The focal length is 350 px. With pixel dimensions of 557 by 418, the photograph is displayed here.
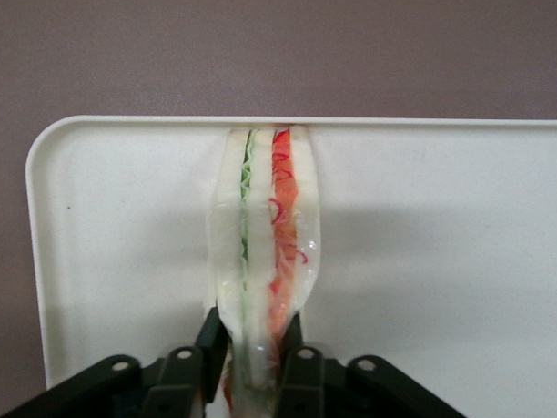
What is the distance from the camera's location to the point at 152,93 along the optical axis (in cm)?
20.8

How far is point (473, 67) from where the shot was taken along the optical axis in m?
0.22

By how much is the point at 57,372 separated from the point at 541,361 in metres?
0.32

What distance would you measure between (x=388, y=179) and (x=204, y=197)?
0.11 metres

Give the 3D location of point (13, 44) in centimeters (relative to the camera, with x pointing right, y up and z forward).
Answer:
(-15.0, 9.3, 20.1)

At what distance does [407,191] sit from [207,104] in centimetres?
13.4

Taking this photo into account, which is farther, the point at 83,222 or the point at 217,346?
the point at 83,222

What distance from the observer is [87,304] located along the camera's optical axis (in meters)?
0.22

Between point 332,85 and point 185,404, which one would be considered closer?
point 185,404

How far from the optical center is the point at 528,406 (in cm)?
24.6

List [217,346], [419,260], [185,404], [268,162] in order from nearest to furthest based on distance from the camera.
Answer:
[185,404]
[217,346]
[268,162]
[419,260]

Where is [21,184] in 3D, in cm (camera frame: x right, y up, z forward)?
(-15.3, 1.5, 21.0)

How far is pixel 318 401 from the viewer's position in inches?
3.45

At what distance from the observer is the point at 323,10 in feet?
0.68

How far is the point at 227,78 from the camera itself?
8.24 inches

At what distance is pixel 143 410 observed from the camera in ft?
0.28

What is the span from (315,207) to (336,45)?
10.8 cm

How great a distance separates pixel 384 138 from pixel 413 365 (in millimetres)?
154

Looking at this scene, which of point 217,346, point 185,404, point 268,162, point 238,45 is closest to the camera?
point 185,404

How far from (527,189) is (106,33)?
27.5 cm

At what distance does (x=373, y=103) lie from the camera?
215 mm

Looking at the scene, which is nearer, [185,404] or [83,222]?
[185,404]

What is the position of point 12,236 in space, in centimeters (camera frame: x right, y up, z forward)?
(-16.1, -1.7, 21.3)
